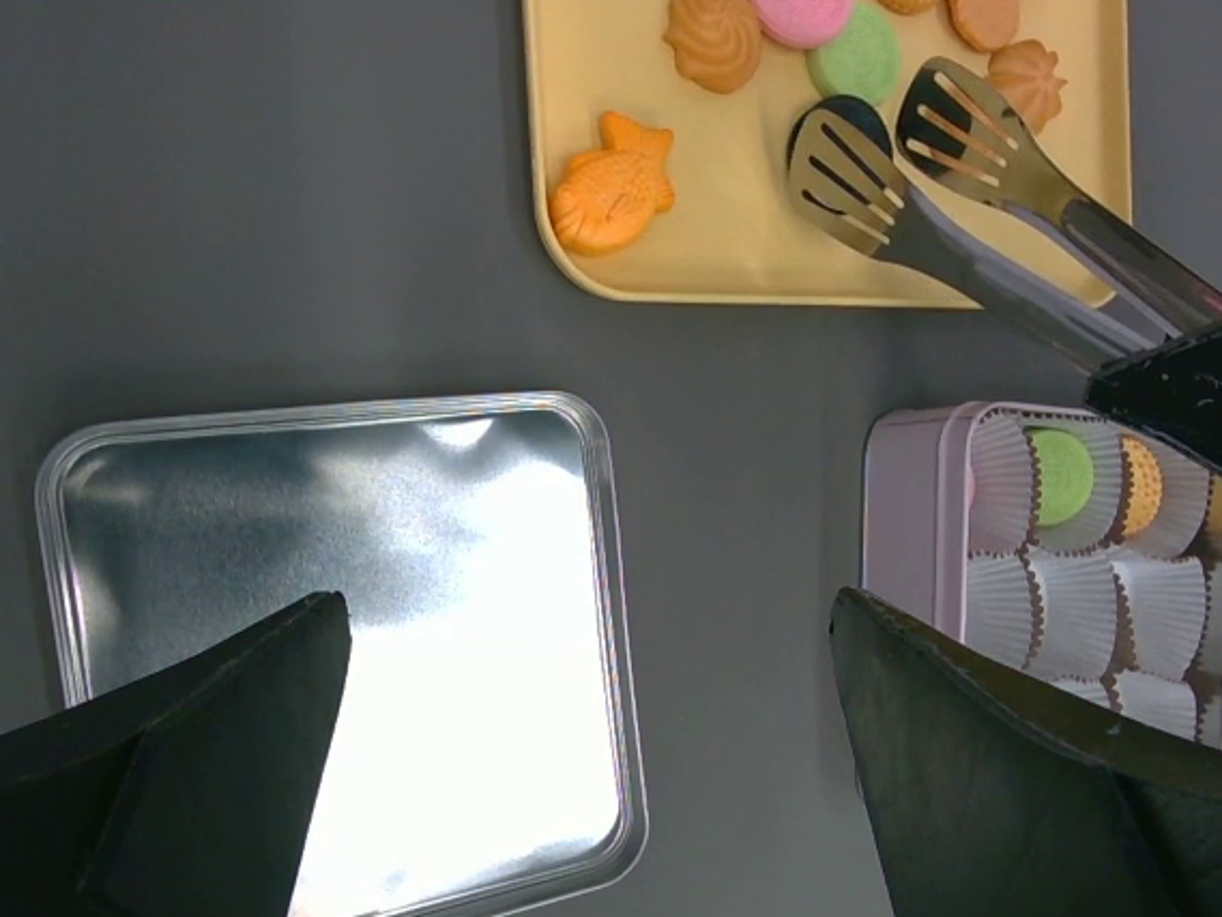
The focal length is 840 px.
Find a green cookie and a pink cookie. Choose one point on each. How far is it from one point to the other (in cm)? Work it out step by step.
Green cookie: at (860, 63), depth: about 35.1 cm
Pink cookie: at (802, 18), depth: about 33.4 cm
Gap in the image plane: about 3.0 cm
Depth gap = 35.1 - 33.4 = 1.7 cm
Total distance = sqrt(gap in the image plane^2 + depth gap^2) = sqrt(3.0^2 + 1.7^2) = 3.4 cm
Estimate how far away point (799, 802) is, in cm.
36.1
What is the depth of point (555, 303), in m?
0.313
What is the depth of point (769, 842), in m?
0.356
